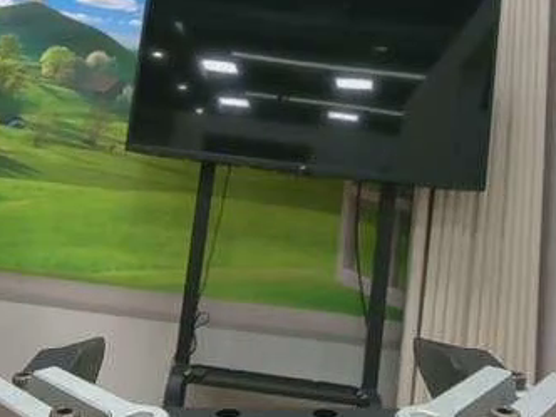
The point at (149,52) appears at a camera distance of 1.74 m.
The distance from the camera to the point at (429,42) is 1.78 m.
The vector from the point at (429,42) to the point at (401,148) has a length of 0.30 m.
The camera is separated from the point at (401,148) by 1.75 m.
The point at (223,236) is at a depth of 1.95 m.
The vector from the point at (131,67) to the point at (200,225) has a length of 0.55 m.
The distance from the point at (223,236) to the point at (245,287) is 0.16 m.
